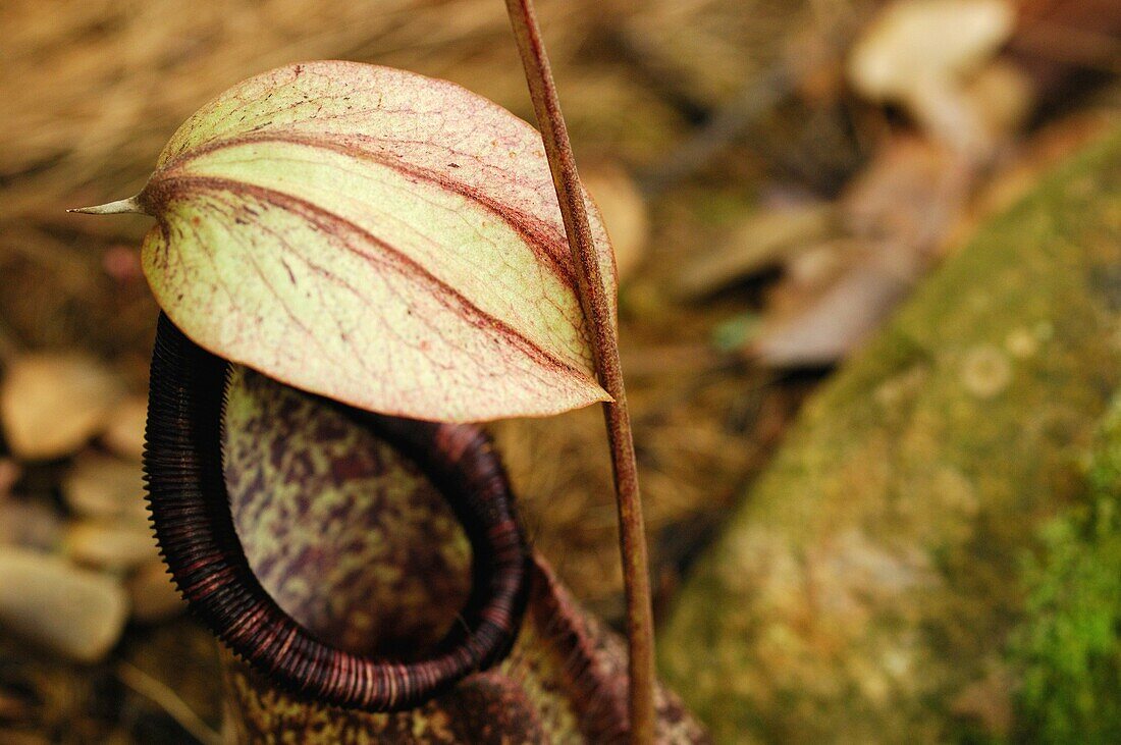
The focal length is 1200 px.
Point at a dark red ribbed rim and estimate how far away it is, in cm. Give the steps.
Position in the image: (243, 593)
Opposite edges: (145, 448), (512, 643)
Span in the image = √((512 − 145)² + (643 − 448)²) = 416 px
True span ≈ 6.5 cm
Depth = focal length × true span ÷ span in the image = 1200 × 6.5 ÷ 416 = 18.8 cm
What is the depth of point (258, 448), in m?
0.216
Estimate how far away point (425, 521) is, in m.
0.228
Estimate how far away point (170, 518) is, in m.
0.183
